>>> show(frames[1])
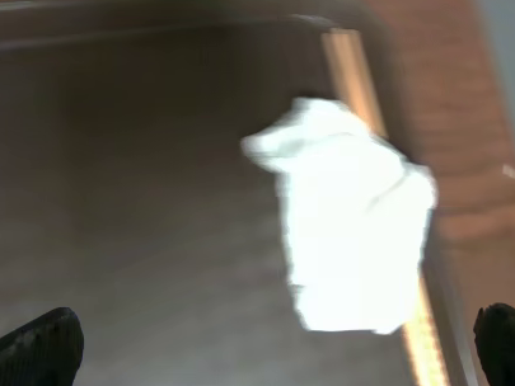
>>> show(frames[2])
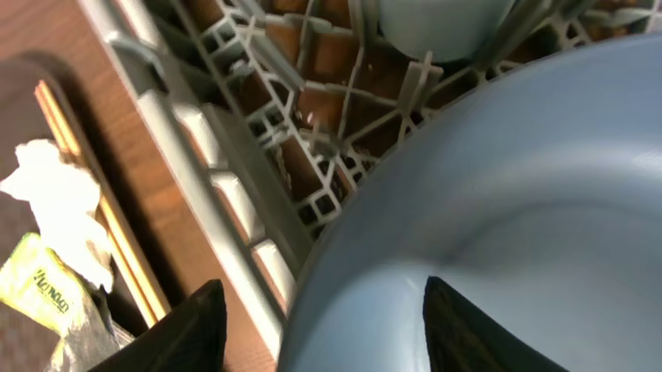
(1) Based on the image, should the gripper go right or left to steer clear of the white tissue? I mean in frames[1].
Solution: Left.
